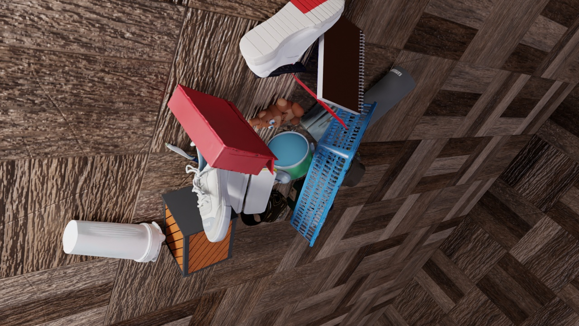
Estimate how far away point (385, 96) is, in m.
1.161
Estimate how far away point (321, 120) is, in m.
1.112
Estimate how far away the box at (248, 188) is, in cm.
106.6
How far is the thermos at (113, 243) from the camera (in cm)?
97.0
